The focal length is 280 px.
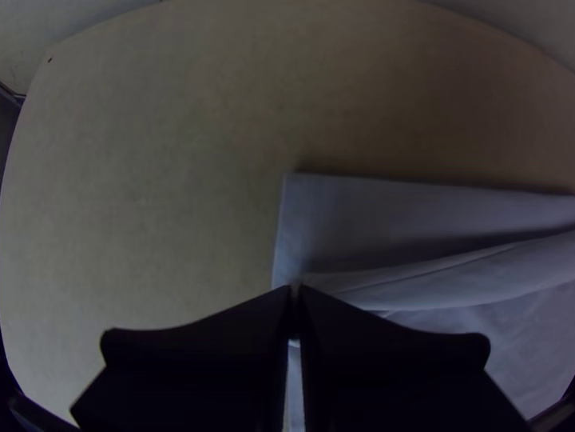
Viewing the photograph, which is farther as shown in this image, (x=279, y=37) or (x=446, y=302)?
(x=279, y=37)

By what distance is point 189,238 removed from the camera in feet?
0.503

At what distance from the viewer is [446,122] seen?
166 mm

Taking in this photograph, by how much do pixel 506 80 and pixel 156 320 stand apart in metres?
0.354

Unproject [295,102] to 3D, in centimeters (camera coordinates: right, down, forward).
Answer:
(0.5, -7.2, 16.5)

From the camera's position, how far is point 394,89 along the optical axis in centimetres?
16.9

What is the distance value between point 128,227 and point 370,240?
14.7 cm

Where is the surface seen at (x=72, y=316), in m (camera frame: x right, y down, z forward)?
(-0.158, 0.072, 0.146)

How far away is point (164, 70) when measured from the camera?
0.558ft

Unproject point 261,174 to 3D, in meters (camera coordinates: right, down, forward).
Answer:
(-0.015, -0.024, 0.158)

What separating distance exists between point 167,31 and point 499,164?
0.944 feet

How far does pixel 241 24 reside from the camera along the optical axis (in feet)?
0.579

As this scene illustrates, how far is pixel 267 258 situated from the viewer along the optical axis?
151 mm

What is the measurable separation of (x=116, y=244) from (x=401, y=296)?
0.580 ft

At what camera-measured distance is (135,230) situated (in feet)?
0.505

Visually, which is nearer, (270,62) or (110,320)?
(110,320)

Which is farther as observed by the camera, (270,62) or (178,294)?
(270,62)

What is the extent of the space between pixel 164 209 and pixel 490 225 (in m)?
0.210

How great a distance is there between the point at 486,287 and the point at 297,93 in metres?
0.177

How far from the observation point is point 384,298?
142 mm

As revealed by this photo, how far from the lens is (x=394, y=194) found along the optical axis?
15.0 centimetres
